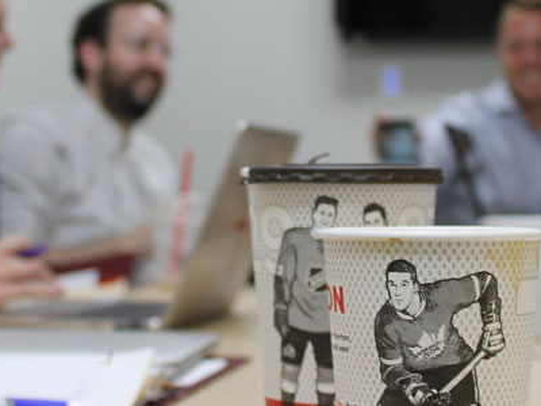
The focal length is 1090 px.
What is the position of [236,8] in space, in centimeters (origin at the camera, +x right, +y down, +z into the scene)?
(-11, -64, 359)

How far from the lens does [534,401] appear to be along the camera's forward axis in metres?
0.67

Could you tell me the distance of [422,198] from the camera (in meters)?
0.53

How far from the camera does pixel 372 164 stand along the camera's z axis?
0.51 meters

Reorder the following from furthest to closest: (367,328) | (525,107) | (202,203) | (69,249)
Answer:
(525,107) > (69,249) > (202,203) > (367,328)

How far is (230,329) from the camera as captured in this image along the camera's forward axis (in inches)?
42.1

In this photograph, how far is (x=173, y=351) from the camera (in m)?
0.74

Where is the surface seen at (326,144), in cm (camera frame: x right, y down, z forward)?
(18, -19, 354)

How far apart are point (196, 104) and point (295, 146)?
2.70 metres

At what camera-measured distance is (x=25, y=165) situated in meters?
2.57

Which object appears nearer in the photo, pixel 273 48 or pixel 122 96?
pixel 122 96

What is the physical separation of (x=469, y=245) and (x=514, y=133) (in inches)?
100

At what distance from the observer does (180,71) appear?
11.9 ft

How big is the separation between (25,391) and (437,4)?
9.66 feet

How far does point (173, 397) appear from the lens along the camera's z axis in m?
0.66

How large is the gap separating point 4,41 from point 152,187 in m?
0.94

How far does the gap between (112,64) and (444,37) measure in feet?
3.52

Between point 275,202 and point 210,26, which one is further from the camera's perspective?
point 210,26

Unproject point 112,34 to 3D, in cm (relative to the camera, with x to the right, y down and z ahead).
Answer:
(-44, -47, 299)

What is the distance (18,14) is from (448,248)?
3424 mm

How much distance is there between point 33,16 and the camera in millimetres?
3651

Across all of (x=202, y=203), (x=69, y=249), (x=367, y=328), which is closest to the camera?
(x=367, y=328)

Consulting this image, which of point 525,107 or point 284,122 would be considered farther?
point 284,122
